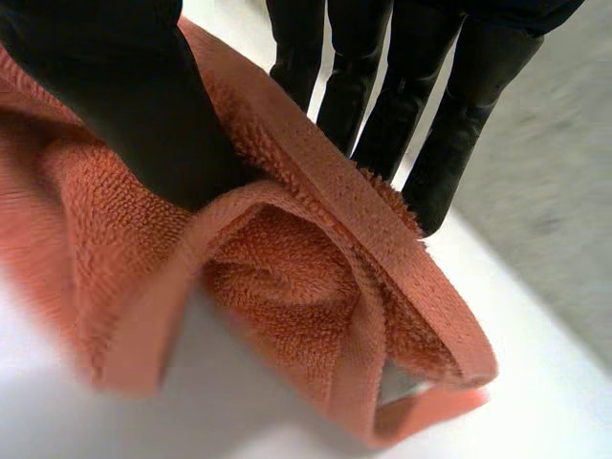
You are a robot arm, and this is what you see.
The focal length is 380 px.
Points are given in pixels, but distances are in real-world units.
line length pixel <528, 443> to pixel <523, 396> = 4.5cm
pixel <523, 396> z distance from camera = 34.3cm
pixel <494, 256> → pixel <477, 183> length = 10.4cm
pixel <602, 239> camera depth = 44.1cm
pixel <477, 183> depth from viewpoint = 52.5cm
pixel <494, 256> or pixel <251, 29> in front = Pixel <494, 256>
